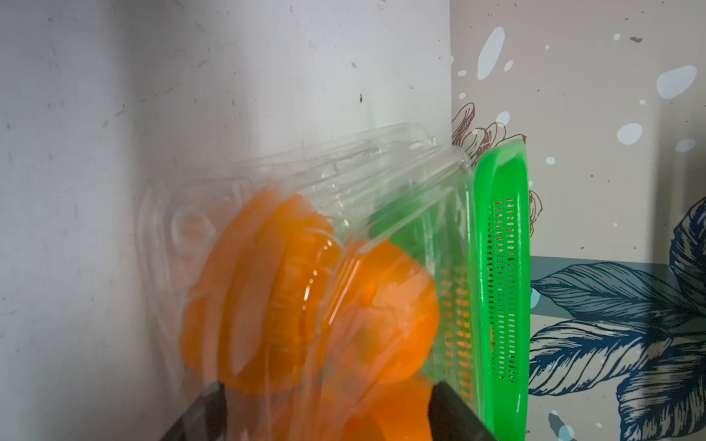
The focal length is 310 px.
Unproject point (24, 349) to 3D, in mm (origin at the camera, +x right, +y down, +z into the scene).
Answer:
(-103, 38, 88)

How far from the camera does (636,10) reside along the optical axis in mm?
392

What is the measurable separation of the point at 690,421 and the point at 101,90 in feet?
2.16

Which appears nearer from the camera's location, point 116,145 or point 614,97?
point 116,145

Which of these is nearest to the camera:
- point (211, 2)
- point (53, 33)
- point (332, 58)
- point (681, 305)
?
point (53, 33)

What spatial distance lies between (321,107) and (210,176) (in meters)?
0.10

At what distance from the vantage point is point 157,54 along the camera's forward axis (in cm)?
12.0

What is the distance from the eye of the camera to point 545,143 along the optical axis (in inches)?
17.88

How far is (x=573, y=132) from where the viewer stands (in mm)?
438

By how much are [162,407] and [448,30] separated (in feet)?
1.66

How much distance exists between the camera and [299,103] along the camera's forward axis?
0.19 meters

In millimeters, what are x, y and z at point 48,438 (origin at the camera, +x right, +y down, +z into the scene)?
(-101, 67, 93)

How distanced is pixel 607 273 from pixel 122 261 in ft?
1.77

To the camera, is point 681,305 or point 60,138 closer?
point 60,138

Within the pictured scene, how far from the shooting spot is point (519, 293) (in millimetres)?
424

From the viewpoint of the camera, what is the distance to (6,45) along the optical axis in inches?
3.31

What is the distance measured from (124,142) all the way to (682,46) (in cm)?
55.0

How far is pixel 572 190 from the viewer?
0.45 m

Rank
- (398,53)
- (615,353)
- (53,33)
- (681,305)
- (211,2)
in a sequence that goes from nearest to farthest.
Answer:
(53,33) < (211,2) < (398,53) < (681,305) < (615,353)

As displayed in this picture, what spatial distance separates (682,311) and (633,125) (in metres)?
0.22

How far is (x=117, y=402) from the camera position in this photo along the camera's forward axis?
110 mm

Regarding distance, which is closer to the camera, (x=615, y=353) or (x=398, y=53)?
(x=398, y=53)

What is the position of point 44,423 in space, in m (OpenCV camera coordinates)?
(-0.101, 0.062, 0.092)
